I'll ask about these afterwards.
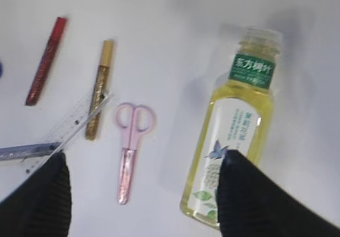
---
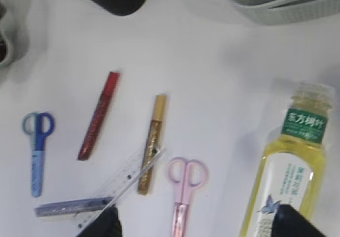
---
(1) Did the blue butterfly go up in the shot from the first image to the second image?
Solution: no
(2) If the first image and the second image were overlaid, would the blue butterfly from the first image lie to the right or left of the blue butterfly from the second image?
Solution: left
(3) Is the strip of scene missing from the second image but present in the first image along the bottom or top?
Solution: bottom
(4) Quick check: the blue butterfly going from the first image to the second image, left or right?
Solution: right
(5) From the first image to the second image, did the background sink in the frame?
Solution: yes
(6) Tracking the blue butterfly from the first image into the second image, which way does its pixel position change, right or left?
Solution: right
